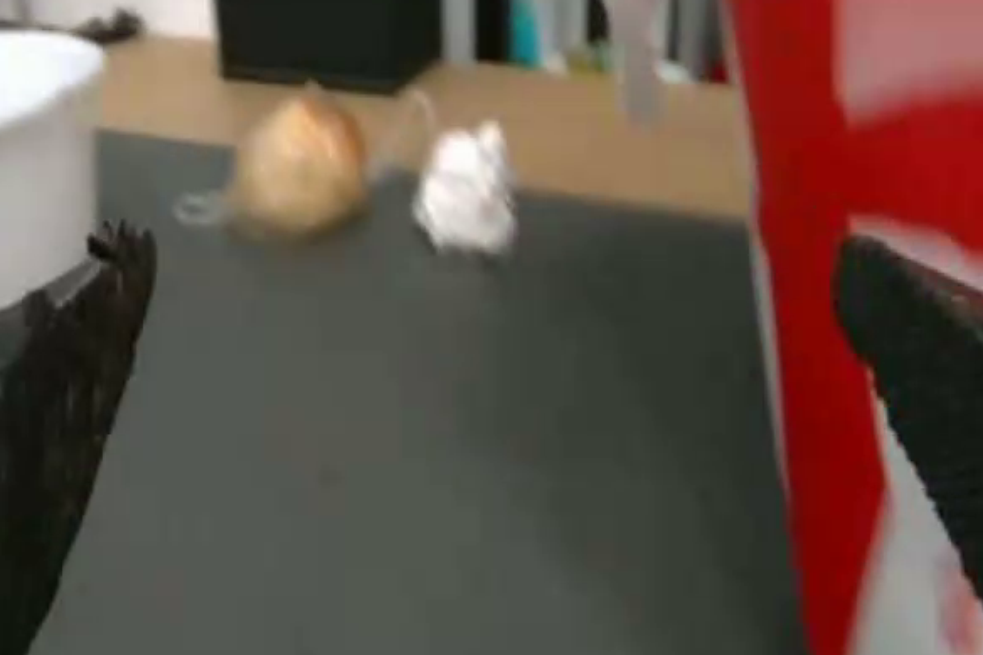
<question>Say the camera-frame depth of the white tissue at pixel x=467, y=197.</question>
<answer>19 in.</answer>
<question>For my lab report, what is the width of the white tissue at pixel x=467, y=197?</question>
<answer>2 in.</answer>
